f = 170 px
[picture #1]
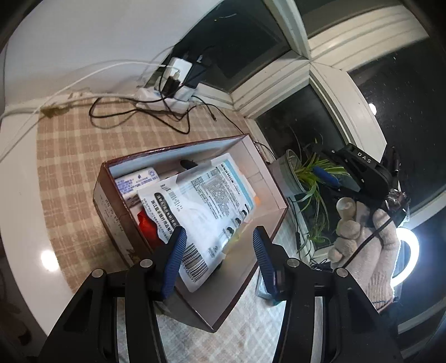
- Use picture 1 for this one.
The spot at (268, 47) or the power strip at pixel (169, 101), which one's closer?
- The power strip at pixel (169, 101)
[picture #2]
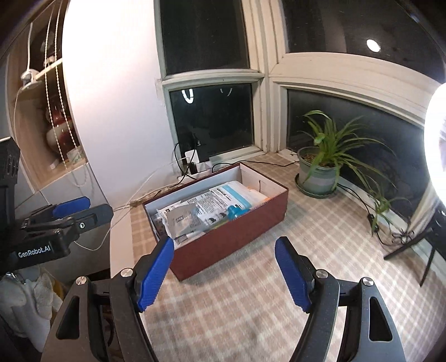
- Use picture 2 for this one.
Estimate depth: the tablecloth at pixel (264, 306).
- Approximately 26.1 centimeters
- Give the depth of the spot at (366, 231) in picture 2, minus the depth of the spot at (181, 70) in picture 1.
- 5.0 centimeters
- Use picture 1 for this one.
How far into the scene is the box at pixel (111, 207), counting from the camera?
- Approximately 13.5 centimeters
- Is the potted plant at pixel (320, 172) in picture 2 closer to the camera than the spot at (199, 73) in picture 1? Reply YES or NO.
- NO
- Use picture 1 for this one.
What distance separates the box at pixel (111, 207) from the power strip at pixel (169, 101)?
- Approximately 25.8 centimeters
